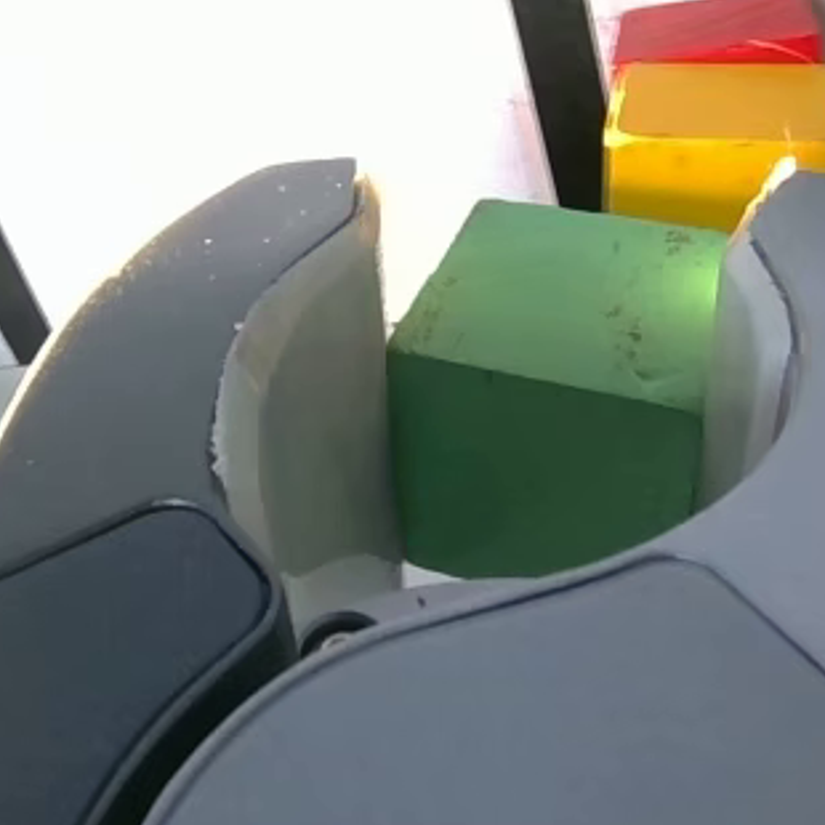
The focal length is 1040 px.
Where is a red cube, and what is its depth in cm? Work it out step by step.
Position in the image: (767, 27)
Edge pixels: (617, 30), (817, 24)
Size in the image = sqrt((817 - 617)^2 + (30 - 24)^2) = 200 px
Real size ≈ 4.3 cm
Distance = focal length * real size / size in the image = 1040 * 4.3 / 200 = 22.4 cm
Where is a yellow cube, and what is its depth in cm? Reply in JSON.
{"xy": [695, 134], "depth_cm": 16.5}
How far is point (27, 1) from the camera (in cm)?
28.2
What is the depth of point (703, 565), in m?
0.06
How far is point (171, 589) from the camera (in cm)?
6.9
